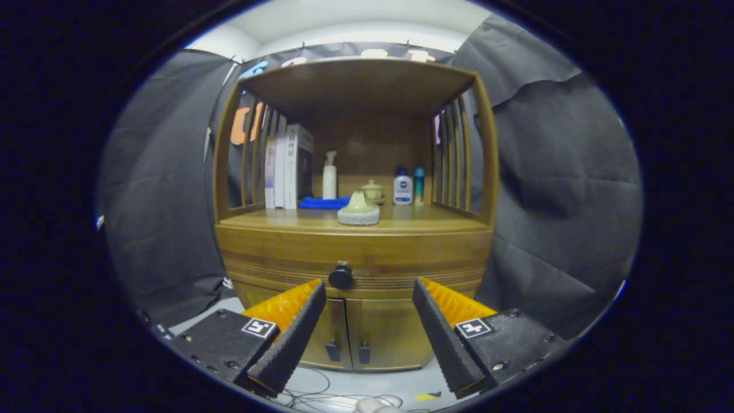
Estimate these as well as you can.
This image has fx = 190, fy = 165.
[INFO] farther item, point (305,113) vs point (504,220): Point (504,220)
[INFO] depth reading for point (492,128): 295 millimetres
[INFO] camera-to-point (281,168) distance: 411 millimetres
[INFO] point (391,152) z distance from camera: 553 millimetres
